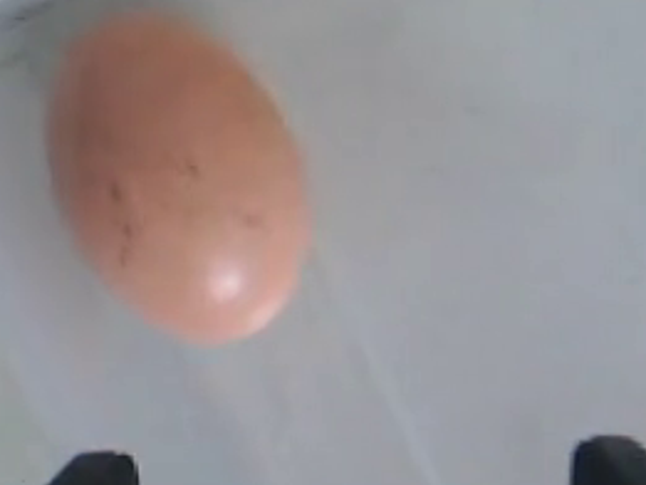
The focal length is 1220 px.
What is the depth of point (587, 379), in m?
0.251
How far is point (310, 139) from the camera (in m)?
0.240
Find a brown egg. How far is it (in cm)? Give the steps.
Pixel: (174, 157)
Edge pixels: (102, 24), (254, 330)
Apparent size = √((254 - 102)² + (330 - 24)²) = 342 px
Real size ≈ 5.7 cm
Distance = focal length × real size / apparent size = 1220 × 5.7 / 342 = 20.3 cm
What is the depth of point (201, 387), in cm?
25.0
